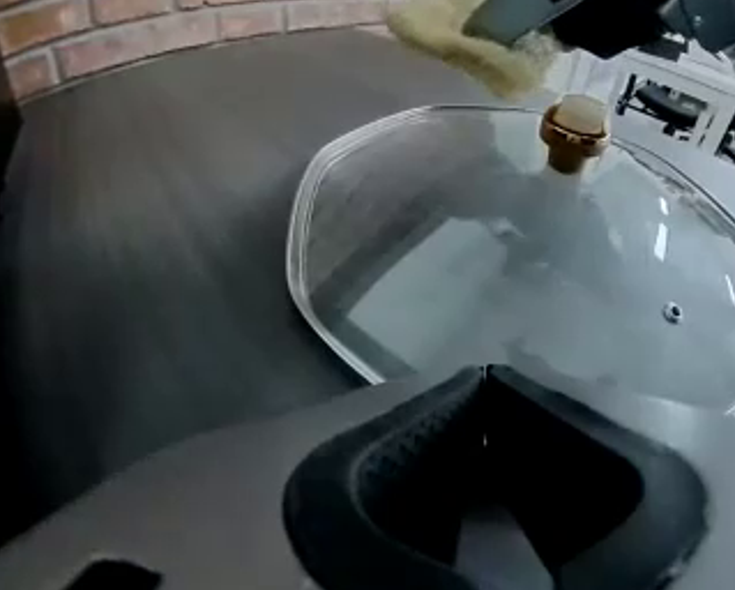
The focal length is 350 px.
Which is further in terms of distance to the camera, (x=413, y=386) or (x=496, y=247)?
(x=496, y=247)

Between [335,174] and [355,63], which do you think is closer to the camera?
[335,174]

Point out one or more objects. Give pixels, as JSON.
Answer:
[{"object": "glass pot lid", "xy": [526, 280]}]

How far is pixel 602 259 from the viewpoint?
0.530 ft

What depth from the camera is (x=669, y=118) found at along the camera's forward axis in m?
1.256

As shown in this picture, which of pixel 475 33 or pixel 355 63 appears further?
pixel 355 63

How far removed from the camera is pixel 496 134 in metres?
0.256

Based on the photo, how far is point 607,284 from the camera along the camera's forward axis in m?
0.151

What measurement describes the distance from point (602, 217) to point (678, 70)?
1.045 m

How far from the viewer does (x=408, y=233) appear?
18.6 centimetres

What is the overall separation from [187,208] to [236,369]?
11.8cm

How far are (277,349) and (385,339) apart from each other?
0.144 feet

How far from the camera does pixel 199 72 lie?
38.2 cm

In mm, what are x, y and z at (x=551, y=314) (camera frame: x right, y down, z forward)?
(82, 12, 146)

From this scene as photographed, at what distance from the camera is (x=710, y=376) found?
0.110 m

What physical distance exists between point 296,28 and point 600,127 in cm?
61.8

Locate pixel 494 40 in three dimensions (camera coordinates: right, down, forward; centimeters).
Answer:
(6.1, -13.4, 14.2)

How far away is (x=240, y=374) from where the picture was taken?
14.5 cm
